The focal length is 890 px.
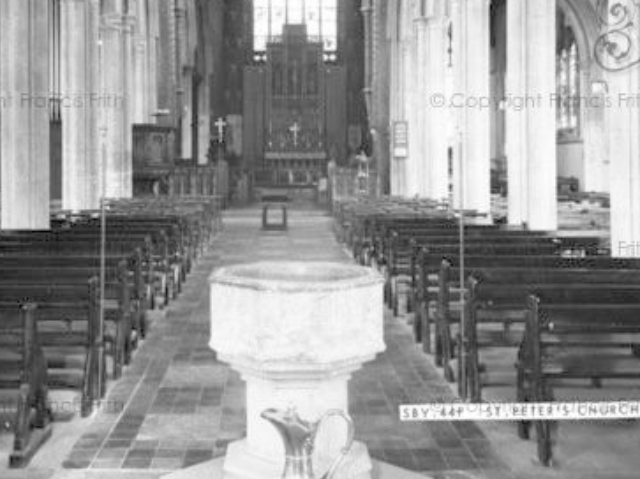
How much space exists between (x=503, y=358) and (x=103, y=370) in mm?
3232

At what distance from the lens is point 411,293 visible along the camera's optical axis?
8862 mm

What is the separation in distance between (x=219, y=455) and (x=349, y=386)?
5.43ft

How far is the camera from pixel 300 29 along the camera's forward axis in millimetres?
31155

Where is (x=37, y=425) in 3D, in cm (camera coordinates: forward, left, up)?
(503, 161, -106)

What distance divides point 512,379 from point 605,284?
97cm

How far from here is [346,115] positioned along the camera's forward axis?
3150cm

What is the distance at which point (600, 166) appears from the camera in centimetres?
2536

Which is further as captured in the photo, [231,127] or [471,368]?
[231,127]

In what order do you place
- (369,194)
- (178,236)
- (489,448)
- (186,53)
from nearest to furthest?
(489,448) < (178,236) < (369,194) < (186,53)

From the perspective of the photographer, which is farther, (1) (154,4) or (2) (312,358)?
(1) (154,4)

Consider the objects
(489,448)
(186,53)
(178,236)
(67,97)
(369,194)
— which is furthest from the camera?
(186,53)

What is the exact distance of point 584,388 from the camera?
5650mm

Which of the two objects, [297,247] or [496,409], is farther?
[297,247]

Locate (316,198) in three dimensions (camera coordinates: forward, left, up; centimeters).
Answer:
(2740, 11, 128)

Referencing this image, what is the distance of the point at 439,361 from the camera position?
6983 mm

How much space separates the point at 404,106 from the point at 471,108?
832 centimetres

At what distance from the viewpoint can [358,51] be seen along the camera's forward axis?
32.0m

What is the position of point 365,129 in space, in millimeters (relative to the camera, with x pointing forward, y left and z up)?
(30500, -1571, 3783)

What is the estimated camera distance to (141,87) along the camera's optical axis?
23.3 metres

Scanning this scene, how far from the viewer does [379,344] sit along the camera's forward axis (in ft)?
11.6

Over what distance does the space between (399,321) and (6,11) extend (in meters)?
7.04

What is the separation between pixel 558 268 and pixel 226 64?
27498 mm
